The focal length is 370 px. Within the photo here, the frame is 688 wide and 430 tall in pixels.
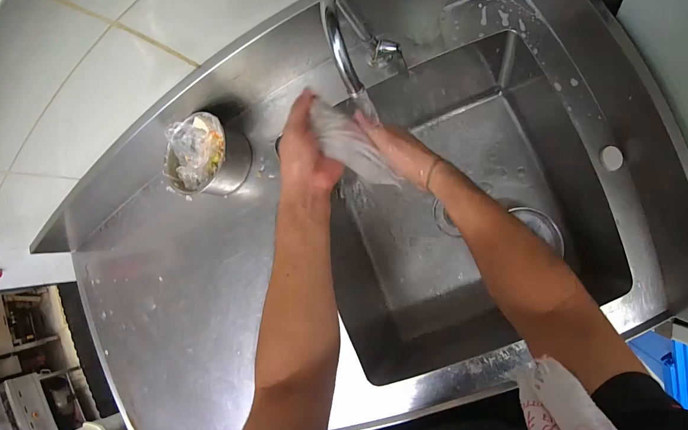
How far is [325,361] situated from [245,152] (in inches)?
17.99

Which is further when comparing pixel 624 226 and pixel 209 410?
pixel 209 410

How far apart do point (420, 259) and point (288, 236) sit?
1.720 feet

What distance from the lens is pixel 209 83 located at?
0.606 meters

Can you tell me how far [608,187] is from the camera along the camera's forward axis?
1.613 feet

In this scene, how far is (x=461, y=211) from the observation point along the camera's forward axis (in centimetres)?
43.8

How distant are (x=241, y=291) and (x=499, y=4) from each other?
2.483 ft

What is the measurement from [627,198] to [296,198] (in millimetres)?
533

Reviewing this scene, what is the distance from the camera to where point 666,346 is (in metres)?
0.634

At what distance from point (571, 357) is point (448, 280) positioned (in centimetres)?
60.3

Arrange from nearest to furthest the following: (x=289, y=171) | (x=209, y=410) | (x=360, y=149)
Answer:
1. (x=289, y=171)
2. (x=360, y=149)
3. (x=209, y=410)

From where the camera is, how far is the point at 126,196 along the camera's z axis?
2.698 feet

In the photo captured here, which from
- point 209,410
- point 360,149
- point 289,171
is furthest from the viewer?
point 209,410

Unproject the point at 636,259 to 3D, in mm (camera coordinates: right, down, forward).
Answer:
(493, 55, 465)

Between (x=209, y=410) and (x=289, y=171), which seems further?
(x=209, y=410)

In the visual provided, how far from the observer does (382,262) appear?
0.895m

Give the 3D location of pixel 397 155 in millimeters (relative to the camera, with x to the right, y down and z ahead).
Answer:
(72, -81, 486)

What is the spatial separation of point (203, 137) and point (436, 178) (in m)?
0.430

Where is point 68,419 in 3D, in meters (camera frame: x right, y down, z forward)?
(-2.075, 1.428, 1.804)

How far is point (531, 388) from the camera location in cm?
24.1

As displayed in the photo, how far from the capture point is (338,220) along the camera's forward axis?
3.003 ft

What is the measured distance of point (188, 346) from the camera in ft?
2.418
